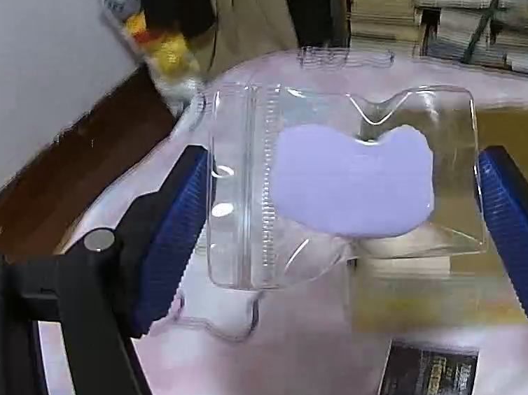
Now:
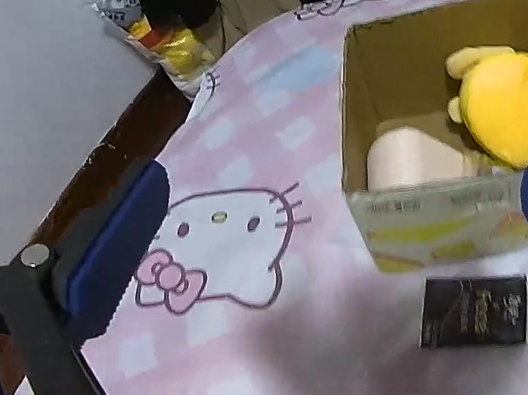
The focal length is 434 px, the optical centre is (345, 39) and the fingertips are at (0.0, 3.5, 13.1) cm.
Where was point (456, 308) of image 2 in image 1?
[414, 371]
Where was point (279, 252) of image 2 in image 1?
[259, 292]
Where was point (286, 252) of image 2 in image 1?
[265, 294]
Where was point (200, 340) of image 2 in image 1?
[173, 361]
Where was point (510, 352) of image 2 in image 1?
out of view
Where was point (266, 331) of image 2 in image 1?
[236, 363]
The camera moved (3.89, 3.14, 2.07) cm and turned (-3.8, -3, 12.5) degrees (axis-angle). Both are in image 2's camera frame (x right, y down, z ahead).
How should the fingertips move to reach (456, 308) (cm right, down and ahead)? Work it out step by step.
In image 1: (414, 371)
Lens distortion: too large to triangulate
Depth by eye ~ 21.4 cm
Right of the camera ~ 6.6 cm
Down from the camera ~ 16.0 cm
From the fingertips = (right, down, depth) - fingertips = (6.6, 16.0, 21.4) - (0.0, 3.5, 13.1) = (6.6, 12.5, 8.3) cm
Between the fingers? no
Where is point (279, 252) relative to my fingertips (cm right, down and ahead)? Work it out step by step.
In image 1: (259, 292)
Lens distortion: large, but it mostly cancels out here
Corrected for the turn = (259, 292) rotated by (3.8, 3, -12.5) degrees = (336, 263)
Shift in x = 336 - 279 = 57 px
Pixels from centre = 336 - 345 = -9 px
Depth = (focal length * move right - pixels from centre * move ahead) / shift = (434 * 3.89 - (-9) * 2.07) / 57 = (1688.26 - (-18.63)) / 57 = 1706.89 / 57 = 29.9 cm
Right of the camera ~ -5.1 cm
Down from the camera ~ 16.3 cm
From the fingertips = (right, down, depth) - fingertips = (-5.1, 16.3, 29.9) - (0.0, 3.5, 13.1) = (-5.1, 12.8, 16.8) cm
Between the fingers? no
